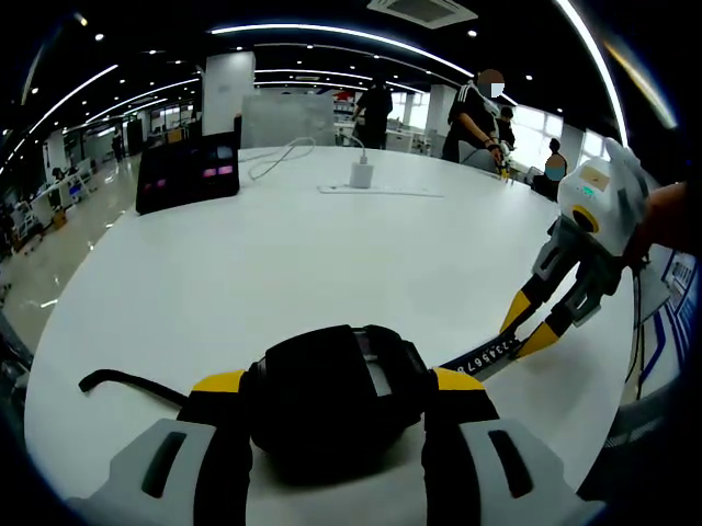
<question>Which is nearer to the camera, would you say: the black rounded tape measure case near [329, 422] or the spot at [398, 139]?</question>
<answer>The black rounded tape measure case near [329, 422].</answer>
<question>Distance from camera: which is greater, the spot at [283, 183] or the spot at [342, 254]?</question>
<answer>The spot at [283, 183].</answer>
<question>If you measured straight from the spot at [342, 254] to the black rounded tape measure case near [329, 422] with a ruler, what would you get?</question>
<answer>Approx. 8.9 inches.</answer>
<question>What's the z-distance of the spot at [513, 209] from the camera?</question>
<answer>Approx. 23.6 inches.</answer>
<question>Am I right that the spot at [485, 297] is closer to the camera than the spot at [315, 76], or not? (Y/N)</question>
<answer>Y.</answer>
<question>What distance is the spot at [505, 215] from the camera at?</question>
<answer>Approx. 20.7 inches.</answer>
